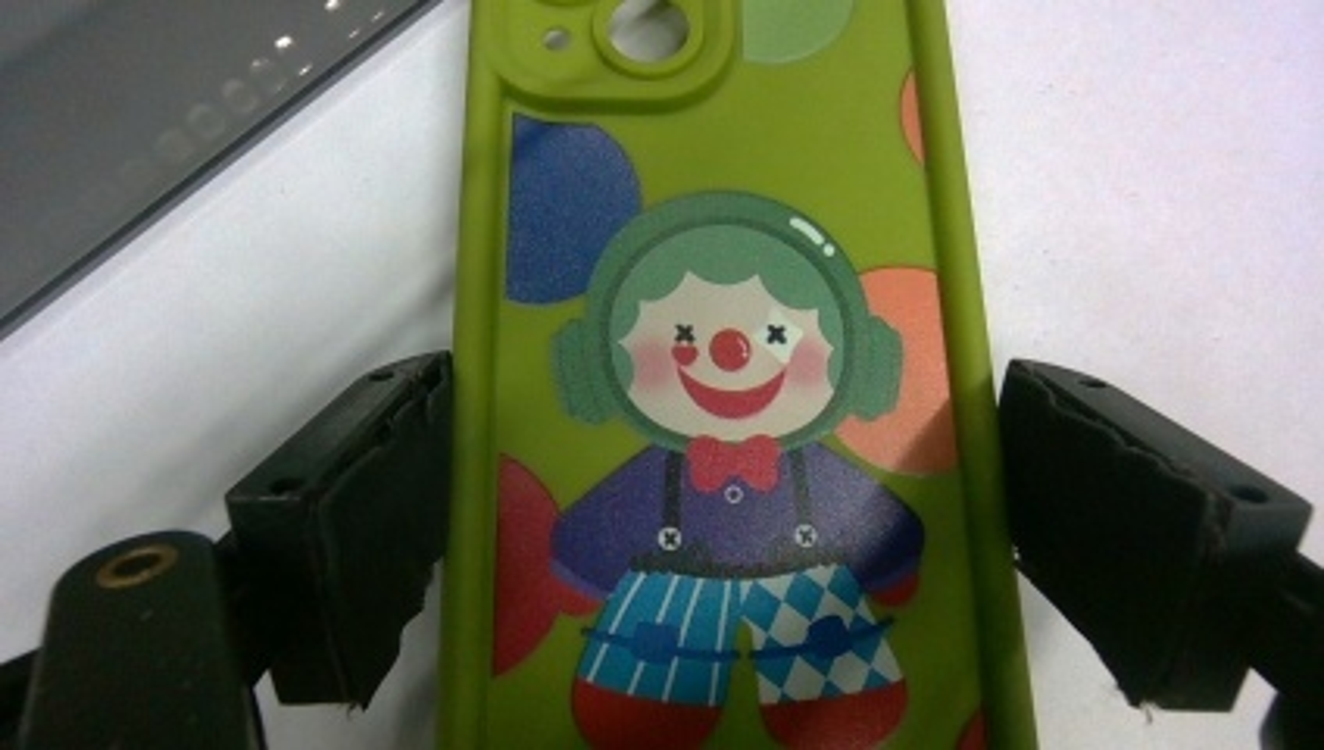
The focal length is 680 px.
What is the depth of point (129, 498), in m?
0.10
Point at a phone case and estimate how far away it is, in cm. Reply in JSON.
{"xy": [732, 582], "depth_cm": 8.1}
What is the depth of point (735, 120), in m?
0.10
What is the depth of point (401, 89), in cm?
11.3
